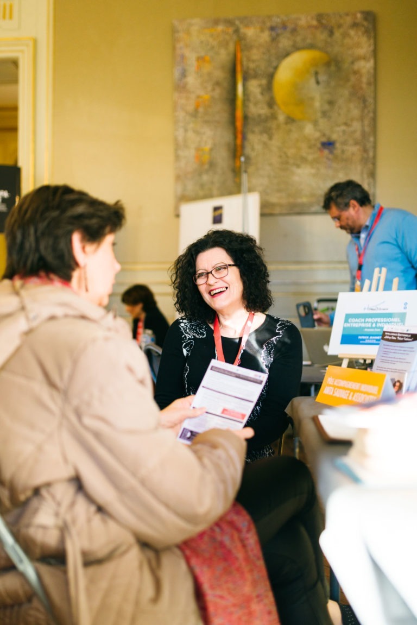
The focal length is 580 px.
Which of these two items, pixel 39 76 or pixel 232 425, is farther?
pixel 39 76

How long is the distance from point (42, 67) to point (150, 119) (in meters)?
1.18

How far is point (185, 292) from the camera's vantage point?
237 centimetres

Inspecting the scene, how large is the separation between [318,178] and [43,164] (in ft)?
8.57

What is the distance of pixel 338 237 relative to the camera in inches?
205

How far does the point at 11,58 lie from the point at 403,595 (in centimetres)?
597

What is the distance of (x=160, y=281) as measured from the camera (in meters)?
5.48

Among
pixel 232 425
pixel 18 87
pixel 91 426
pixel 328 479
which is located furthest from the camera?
pixel 18 87

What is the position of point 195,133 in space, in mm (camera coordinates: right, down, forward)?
(-123, -1651, 5340)

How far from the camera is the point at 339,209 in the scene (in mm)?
3746

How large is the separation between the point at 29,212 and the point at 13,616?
0.75 m

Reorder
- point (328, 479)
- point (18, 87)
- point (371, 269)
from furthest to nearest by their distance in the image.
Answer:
point (18, 87)
point (371, 269)
point (328, 479)

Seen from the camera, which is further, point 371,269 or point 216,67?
point 216,67

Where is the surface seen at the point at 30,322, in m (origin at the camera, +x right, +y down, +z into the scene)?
(-0.32, 0.02, 1.02)

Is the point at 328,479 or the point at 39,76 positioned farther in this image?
the point at 39,76

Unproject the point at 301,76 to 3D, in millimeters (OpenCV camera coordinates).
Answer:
(834, -2124, 5207)

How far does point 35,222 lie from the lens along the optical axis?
1164 millimetres

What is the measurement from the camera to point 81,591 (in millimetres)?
941

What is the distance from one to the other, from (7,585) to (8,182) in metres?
4.84

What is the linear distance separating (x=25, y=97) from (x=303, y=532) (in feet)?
17.2

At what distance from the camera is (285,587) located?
1.32 m

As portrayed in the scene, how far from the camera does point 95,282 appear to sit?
1225mm

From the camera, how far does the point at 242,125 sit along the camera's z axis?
5.23 meters
